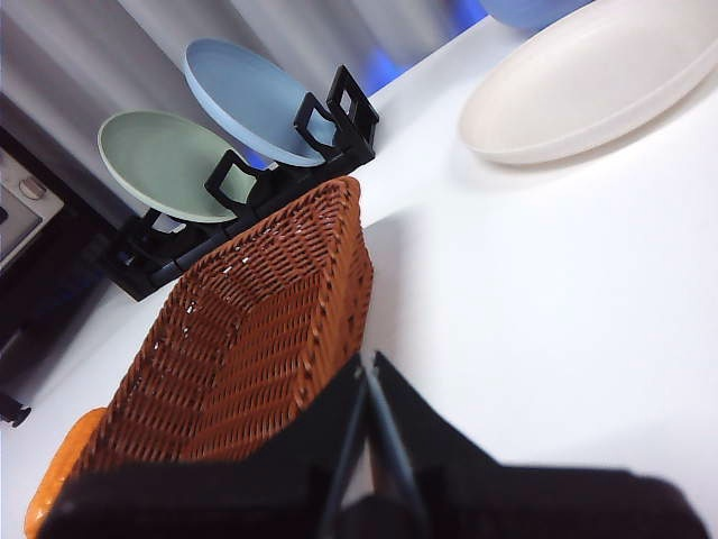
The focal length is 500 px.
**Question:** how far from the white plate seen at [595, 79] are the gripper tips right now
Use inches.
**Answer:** 14.6

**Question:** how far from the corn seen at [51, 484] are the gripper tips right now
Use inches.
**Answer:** 13.7

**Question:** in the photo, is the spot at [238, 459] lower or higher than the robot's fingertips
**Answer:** lower

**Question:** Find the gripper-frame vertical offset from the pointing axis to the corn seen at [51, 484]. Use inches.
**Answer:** 7.9 down

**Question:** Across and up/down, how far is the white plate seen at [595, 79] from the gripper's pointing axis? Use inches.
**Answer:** 7.0 right, 2.6 up

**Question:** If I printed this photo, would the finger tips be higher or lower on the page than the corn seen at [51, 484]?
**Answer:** higher

